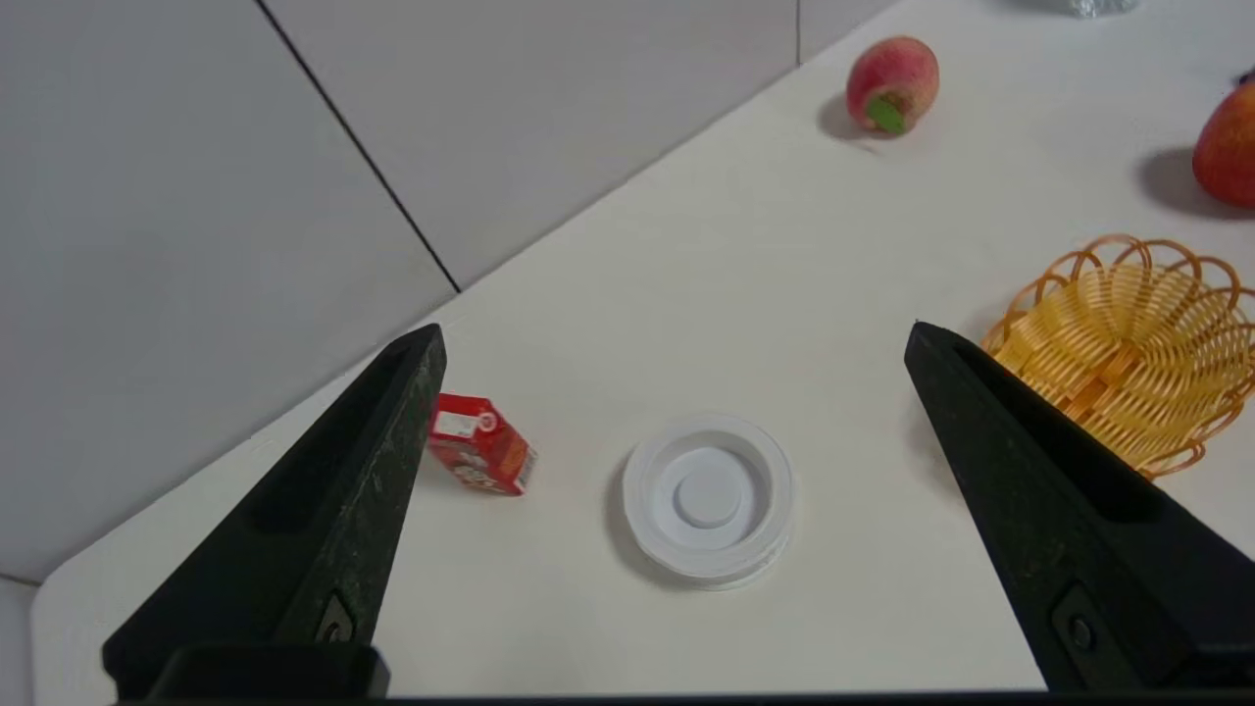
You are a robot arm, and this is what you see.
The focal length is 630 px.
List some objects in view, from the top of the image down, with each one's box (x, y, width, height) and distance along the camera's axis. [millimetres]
1. red apple: [846, 36, 93, 98], 506 mm
2. yellow wicker basket: [982, 235, 273, 244], 370 mm
3. red small box: [427, 393, 109, 103], 376 mm
4. white round container: [623, 414, 171, 176], 394 mm

